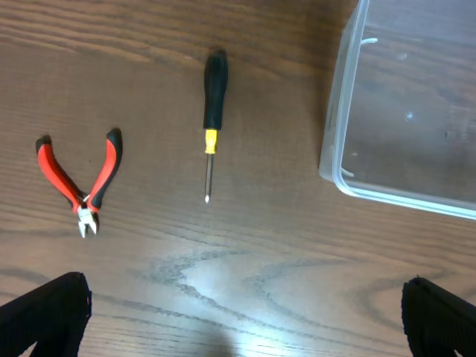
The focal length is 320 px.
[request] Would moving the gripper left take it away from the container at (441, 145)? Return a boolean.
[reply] True
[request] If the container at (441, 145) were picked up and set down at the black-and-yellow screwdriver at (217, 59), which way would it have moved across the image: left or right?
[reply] Left
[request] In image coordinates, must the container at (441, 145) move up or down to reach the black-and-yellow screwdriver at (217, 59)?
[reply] Up
